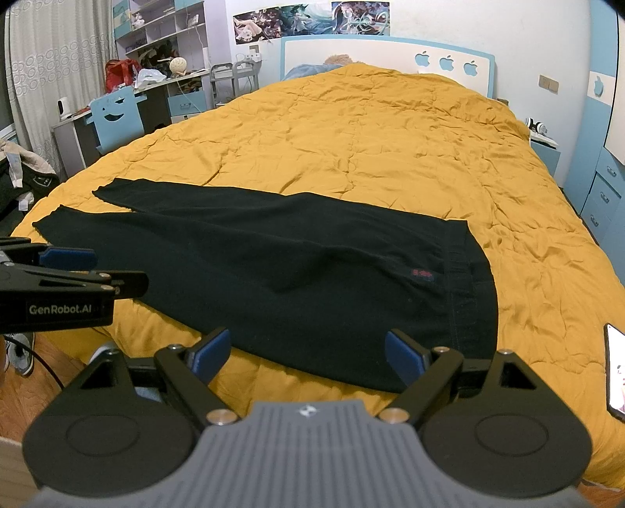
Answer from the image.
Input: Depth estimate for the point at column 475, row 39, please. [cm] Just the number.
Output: 125.5
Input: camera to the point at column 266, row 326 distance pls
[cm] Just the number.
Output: 29.9
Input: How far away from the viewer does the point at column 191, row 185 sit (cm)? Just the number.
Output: 63.0
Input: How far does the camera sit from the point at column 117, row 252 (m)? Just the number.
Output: 0.391
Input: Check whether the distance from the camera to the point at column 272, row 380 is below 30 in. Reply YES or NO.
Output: YES
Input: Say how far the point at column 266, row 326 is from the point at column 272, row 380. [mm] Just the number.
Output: 58
